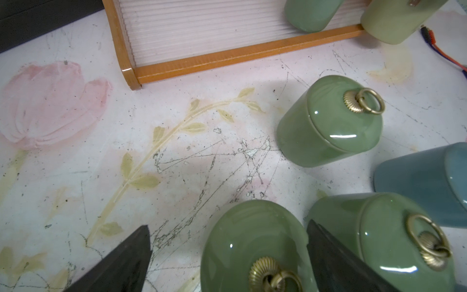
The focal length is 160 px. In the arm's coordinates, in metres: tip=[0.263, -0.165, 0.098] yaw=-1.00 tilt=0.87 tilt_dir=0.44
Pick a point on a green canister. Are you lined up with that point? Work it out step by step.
Green canister: pixel (253, 243)
Going straight down, the gripper lands at: (229, 233)
Error right in the picture: about 0.014 m
Error up in the picture: about -0.004 m
Picture right, in the arm's axes = (cos(yaw), sin(yaw)) = (cos(-1.00), sin(-1.00)) = (0.540, -0.841)
Picture up, in the arm's axes = (-sin(yaw), cos(yaw)) = (0.841, 0.540)
Move = error right * picture right + error up * picture up = 0.014 * (0.540, -0.841) + (-0.004) * (0.841, 0.540) = (0.004, -0.014) m
Target = tip + move = (0.263, -0.165) + (0.004, -0.014) = (0.267, -0.179) m
Distance to move = sqrt(0.004^2 + (-0.014)^2) = 0.015 m
Lined up (within 0.02 m)? 0.015 < 0.02, so yes
